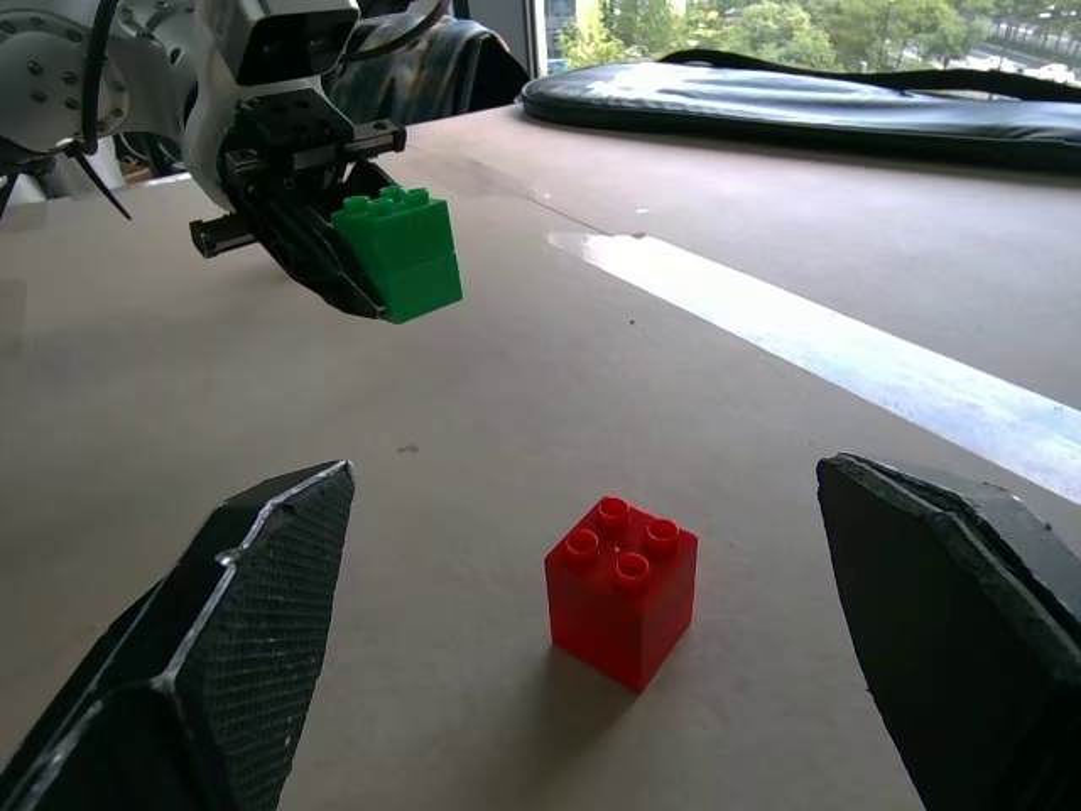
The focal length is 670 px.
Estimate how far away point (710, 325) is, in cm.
33.9
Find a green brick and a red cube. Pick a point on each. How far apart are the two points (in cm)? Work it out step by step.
Green brick: pixel (399, 235), depth ≈ 22.7 cm
Red cube: pixel (620, 570), depth ≈ 17.2 cm
Offset across the image ≈ 12.1 cm
Depth offset = 22.7 − 17.2 = 5.5 cm
Total distance = √(offset across the image² + depth offset²) = √(12.1² + 5.5²) = 13.3 cm
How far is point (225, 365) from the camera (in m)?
0.347
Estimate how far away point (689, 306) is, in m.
0.356
